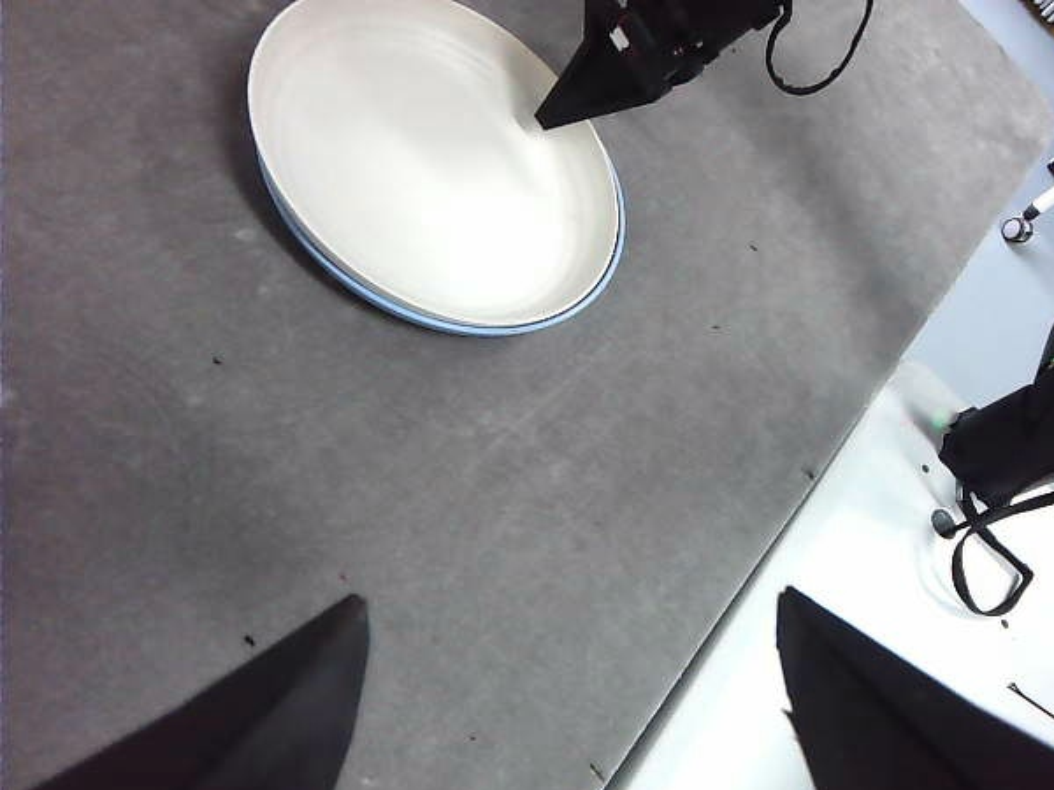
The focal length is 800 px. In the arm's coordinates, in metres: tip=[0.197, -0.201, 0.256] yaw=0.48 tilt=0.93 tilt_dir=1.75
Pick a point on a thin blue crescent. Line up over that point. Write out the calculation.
Thin blue crescent: at (434, 322)
Going straight down, the gripper lands at: (357, 773)
Error right in the image: about 0.007 m
Error up in the image: about 0.200 m
Image right, in the arm's axes = (cos(yaw), sin(yaw)) = (cos(0.48), sin(0.48)) = (0.887, 0.462)
Image up, in the arm's axes = (-sin(yaw), cos(yaw)) = (-0.462, 0.887)
Move = error right * image right + error up * image up = 0.007 * (0.887, 0.462) + 0.200 * (-0.462, 0.887) = (-0.086, 0.181) m
Target = tip + move = (0.197, -0.201) + (-0.086, 0.181) = (0.111, -0.020) m
Distance to move = sqrt((-0.086)^2 + 0.181^2) = 0.200 m
Lined up before the move (within 0.02 m)? 0.200 >= 0.02, so no
